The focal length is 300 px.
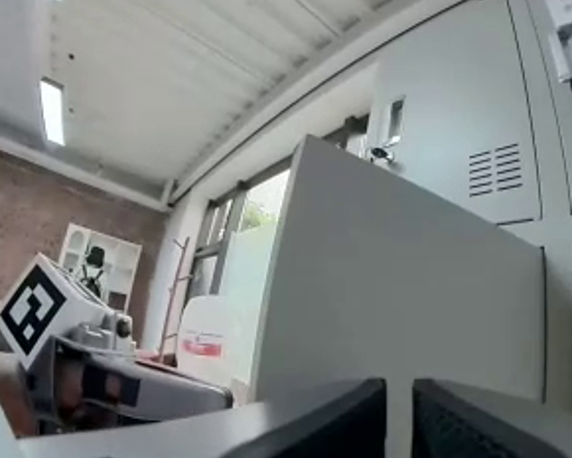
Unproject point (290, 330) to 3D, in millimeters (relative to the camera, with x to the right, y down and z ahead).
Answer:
(1, 43, 126)

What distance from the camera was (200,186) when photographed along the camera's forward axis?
12.615 feet

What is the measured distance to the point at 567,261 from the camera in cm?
18.7

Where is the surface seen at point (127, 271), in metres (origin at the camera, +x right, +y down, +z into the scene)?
(-2.201, 0.553, 4.198)

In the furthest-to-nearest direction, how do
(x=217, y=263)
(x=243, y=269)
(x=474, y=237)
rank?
(x=217, y=263)
(x=243, y=269)
(x=474, y=237)

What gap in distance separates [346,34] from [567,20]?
164.3 cm

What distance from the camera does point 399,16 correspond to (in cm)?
122.9

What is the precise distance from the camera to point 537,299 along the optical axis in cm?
19.4

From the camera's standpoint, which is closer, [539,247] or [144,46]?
[539,247]

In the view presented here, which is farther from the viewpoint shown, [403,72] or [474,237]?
[403,72]

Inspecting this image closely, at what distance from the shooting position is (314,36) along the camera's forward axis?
1752 mm

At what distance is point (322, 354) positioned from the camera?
0.136 m

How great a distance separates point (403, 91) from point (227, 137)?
103.43 inches

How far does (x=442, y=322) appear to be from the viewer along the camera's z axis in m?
0.145

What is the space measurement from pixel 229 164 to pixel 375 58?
196.9 centimetres

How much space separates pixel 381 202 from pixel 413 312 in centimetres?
6.2

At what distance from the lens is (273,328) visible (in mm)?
124

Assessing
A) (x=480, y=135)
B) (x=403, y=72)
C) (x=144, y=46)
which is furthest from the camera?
(x=144, y=46)

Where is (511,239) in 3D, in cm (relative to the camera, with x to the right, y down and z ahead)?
(18.0, 0.8, 19.4)

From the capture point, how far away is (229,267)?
10.100ft

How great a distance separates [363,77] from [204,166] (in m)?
2.370

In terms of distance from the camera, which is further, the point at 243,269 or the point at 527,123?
the point at 243,269

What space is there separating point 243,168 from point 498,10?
2901 mm
